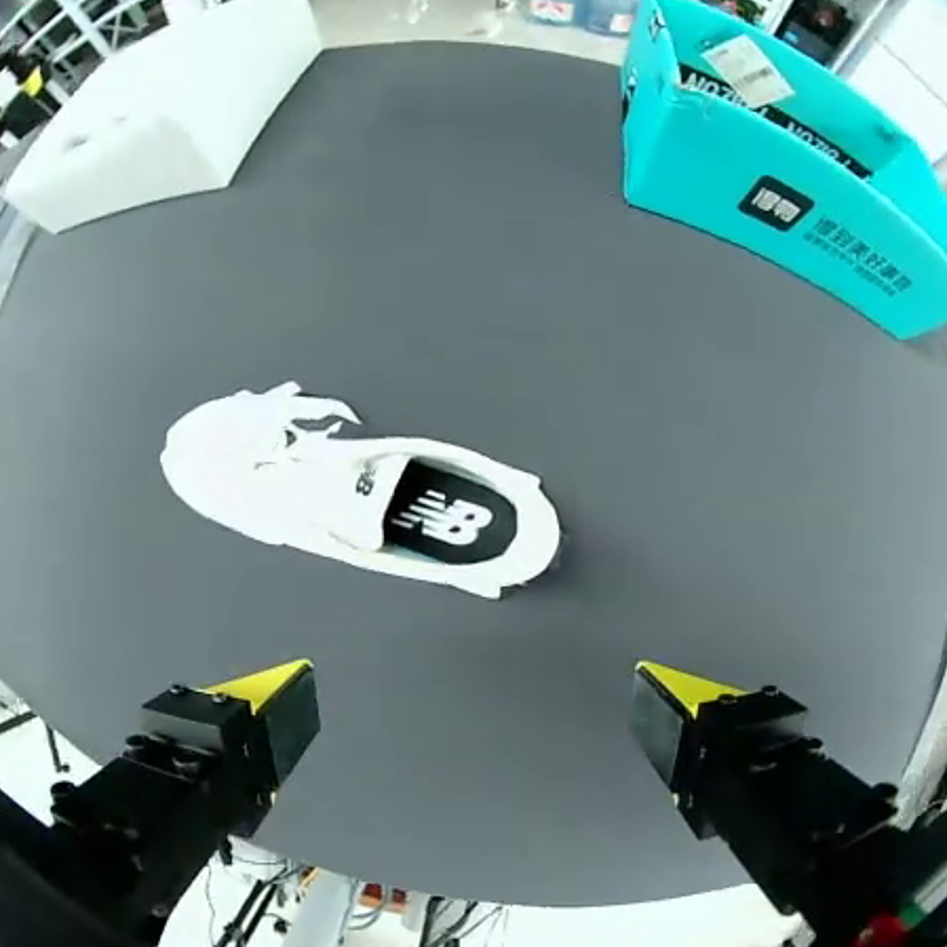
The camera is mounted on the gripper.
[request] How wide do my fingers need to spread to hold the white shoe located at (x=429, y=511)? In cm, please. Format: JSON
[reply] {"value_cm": 6.9}
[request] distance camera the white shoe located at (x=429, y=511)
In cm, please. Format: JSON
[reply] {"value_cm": 28.4}
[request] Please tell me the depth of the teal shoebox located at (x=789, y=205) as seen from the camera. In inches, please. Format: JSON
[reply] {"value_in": 9.4}
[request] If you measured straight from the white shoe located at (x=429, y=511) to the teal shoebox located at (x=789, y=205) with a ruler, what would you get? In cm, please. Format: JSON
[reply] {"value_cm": 40.0}
